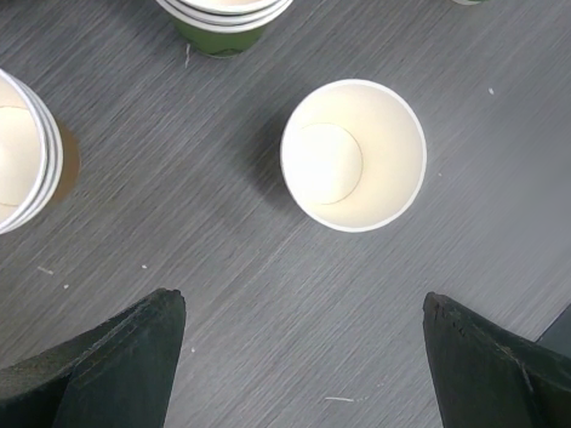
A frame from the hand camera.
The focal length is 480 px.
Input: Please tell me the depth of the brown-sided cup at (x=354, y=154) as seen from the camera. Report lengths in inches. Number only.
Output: 14.4
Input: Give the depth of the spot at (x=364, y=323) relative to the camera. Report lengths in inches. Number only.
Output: 14.9
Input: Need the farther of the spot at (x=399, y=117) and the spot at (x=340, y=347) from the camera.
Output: spot at (x=340, y=347)
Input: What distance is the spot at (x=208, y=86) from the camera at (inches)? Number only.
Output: 13.9
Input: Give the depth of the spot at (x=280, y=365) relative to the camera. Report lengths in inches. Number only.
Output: 14.6
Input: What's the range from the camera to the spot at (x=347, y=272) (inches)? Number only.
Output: 14.8
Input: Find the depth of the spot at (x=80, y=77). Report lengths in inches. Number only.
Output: 13.4
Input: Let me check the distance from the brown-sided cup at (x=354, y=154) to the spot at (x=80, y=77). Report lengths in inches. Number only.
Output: 7.9
